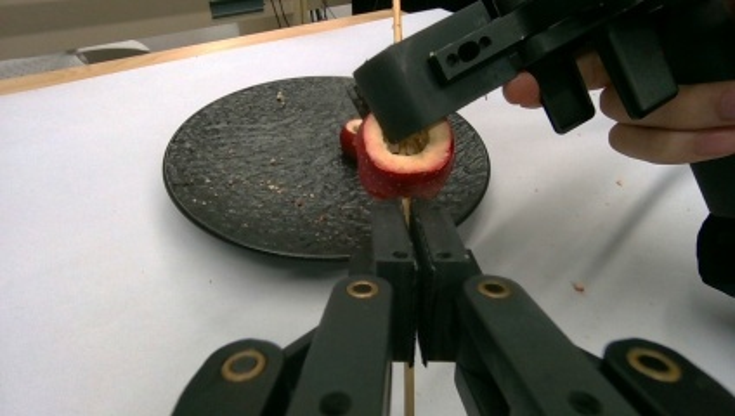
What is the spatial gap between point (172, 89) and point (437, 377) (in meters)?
0.34

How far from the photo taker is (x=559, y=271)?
0.21m

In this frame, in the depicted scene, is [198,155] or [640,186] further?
[640,186]

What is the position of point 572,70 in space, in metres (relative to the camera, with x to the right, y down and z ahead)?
(0.077, -0.051, 0.138)

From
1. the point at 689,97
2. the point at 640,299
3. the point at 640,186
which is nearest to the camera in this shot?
the point at 689,97

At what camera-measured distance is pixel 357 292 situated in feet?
0.24

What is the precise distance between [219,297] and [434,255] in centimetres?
13.9

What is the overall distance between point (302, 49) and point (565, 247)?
0.36m

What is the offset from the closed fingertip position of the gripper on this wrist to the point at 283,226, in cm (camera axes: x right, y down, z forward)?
(-5.5, 0.3, 8.8)

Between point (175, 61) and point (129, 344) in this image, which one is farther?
point (175, 61)

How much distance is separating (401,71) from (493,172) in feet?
0.63

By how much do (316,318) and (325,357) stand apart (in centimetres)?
12.8

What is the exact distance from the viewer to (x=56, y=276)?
0.19m

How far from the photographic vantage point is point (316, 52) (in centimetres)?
44.1

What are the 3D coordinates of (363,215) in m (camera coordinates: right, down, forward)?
(-0.002, 0.005, 0.215)

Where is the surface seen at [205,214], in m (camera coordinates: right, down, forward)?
(-0.084, 0.004, 0.195)

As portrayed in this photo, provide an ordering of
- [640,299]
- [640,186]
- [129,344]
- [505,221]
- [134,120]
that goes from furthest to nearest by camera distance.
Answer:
[134,120]
[640,186]
[505,221]
[640,299]
[129,344]

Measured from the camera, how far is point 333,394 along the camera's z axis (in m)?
0.05

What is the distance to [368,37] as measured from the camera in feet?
1.61

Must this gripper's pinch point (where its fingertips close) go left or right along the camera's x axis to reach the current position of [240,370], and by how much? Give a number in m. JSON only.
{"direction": "left", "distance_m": 0.030}

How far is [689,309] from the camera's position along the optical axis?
0.19 metres

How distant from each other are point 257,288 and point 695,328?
0.714ft

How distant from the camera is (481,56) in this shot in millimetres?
103

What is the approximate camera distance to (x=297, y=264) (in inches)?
7.91

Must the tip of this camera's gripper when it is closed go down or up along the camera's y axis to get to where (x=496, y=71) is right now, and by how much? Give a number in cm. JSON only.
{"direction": "up", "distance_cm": 4.5}

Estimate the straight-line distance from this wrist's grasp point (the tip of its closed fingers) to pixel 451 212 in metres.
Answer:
0.10

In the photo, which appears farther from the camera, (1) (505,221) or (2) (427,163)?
(1) (505,221)
